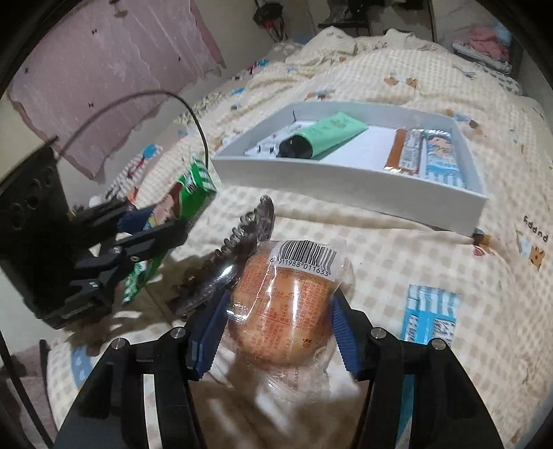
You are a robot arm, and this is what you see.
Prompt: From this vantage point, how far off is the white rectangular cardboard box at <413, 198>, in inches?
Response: Estimated at 4.9 in.

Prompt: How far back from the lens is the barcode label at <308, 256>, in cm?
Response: Somewhere near 11.2 cm.

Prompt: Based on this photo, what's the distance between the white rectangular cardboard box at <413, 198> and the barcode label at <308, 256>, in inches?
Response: Approximately 3.5 in.

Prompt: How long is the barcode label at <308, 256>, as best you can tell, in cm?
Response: Roughly 3.7 cm at its longest.

